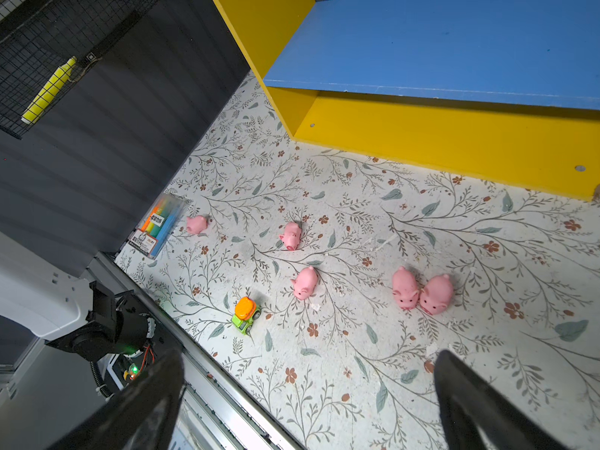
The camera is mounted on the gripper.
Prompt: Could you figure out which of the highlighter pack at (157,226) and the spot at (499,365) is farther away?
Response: the highlighter pack at (157,226)

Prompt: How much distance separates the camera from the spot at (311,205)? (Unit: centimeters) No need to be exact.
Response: 47 centimeters

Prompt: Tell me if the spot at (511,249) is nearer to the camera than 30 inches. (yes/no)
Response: yes

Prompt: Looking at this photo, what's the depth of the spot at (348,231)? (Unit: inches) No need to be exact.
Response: 16 inches

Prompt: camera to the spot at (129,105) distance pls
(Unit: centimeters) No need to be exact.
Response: 63 centimeters

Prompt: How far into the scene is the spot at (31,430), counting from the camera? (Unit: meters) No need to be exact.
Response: 0.50 meters

